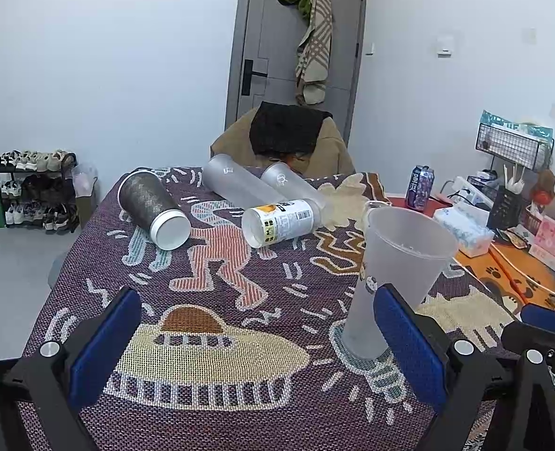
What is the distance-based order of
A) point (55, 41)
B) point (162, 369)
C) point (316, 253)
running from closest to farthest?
point (162, 369), point (316, 253), point (55, 41)

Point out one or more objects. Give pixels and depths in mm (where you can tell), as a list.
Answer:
- cup (394,277)
- white labelled bottle (280,223): 447 mm
- dark tumbler (153,208): 402 mm

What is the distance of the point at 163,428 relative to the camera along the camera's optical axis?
7.32 inches

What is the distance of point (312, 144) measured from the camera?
1133 mm

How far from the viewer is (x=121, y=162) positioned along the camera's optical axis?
5.641ft

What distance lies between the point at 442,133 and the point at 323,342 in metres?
1.267

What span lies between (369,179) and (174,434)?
28.81 inches

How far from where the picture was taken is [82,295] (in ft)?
0.930

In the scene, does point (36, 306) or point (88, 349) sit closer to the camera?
point (88, 349)

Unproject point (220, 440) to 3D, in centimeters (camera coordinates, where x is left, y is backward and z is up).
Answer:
(4.2, -18.8, -17.9)

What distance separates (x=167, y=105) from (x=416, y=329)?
1.892 m

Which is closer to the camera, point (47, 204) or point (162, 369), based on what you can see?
point (162, 369)

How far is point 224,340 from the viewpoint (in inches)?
11.26

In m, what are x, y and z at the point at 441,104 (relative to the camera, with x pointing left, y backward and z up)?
(-0.798, -1.145, 0.559)

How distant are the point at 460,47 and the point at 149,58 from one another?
1.731 m

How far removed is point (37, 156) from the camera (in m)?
1.386

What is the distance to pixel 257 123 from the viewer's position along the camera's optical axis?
1.175 m

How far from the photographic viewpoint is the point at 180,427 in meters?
0.191
